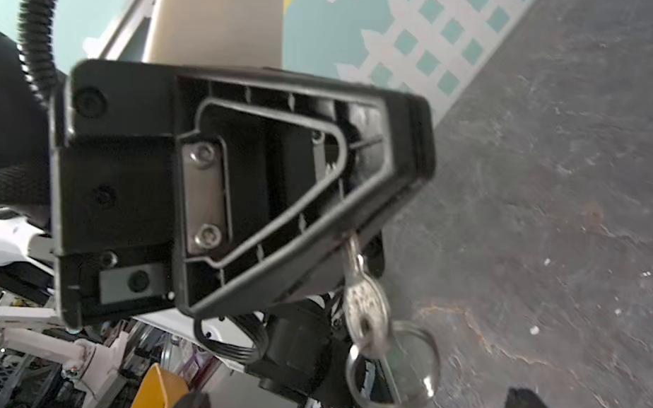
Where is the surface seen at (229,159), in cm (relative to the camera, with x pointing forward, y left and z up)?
(13.0, 2.6, 1.2)

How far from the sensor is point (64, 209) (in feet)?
0.429

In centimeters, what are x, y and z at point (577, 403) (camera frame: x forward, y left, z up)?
(35.5, -18.7, -13.7)

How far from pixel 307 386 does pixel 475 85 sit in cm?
43.1

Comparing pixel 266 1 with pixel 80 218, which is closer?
pixel 80 218

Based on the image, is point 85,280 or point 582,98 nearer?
point 85,280

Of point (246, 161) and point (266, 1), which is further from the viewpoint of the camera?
point (266, 1)

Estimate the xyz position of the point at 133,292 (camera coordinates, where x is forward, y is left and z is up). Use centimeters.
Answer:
(14.4, 5.5, -2.3)

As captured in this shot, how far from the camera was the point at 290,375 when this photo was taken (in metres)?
0.479

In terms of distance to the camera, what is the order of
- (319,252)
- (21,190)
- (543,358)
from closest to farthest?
(319,252) → (21,190) → (543,358)

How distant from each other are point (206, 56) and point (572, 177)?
40.3 centimetres

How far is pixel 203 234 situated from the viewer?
13.1cm

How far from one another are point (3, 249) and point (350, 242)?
412 millimetres

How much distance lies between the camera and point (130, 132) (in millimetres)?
132

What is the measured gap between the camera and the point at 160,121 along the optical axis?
0.135m

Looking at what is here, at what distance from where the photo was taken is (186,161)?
132 mm

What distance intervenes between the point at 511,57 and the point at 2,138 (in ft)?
1.932

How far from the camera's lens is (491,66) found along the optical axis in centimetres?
64.0

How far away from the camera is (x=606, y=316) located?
0.363 m

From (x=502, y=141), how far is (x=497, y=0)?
0.275 metres

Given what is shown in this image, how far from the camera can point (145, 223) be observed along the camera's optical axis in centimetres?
13.9

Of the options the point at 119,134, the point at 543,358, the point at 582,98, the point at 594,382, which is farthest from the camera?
the point at 582,98

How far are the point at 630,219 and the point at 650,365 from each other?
4.36 inches
